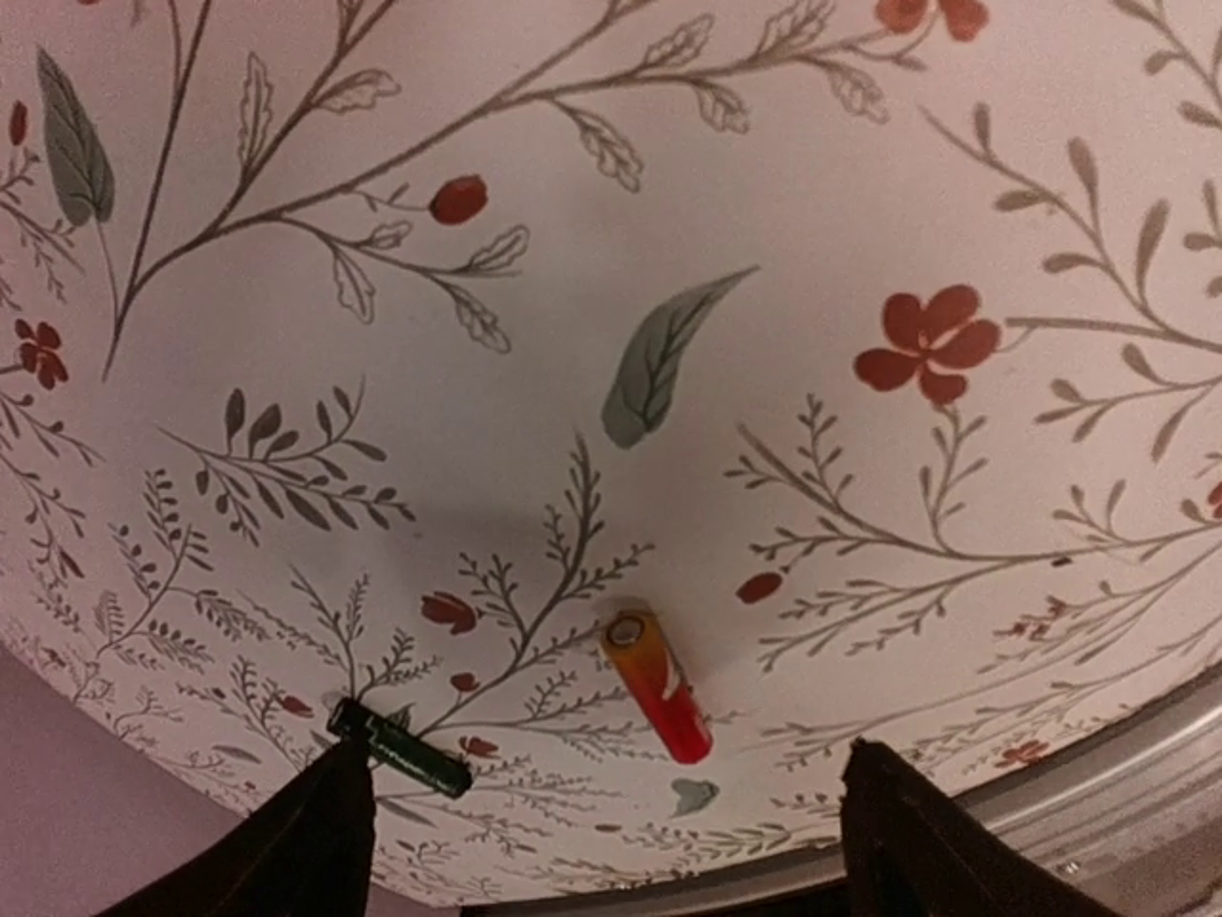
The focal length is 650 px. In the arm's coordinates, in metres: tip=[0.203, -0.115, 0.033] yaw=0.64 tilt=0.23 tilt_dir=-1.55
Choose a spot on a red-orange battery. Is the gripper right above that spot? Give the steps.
Red-orange battery: pixel (634, 644)
Spot straight below the gripper: (625, 668)
Gap right in the image ≈ 0.001 m
Gap up in the image ≈ 0.005 m
Image right, in the arm's axes = (cos(yaw), sin(yaw)) = (cos(0.64), sin(0.64)) = (0.802, 0.597)
Image up, in the arm's axes = (-sin(yaw), cos(yaw)) = (-0.597, 0.802)
Move = gap right × image right + gap up × image up = 0.001 × (0.802, 0.597) + 0.005 × (-0.597, 0.802) = (-0.002, 0.005) m
Target = tip + move = (0.203, -0.115) + (-0.002, 0.005) = (0.201, -0.110) m
Length of the move = √((-0.002)² + 0.005²) = 0.005 m
Lined up (within 0.02 m)? 0.005 < 0.02, so yes
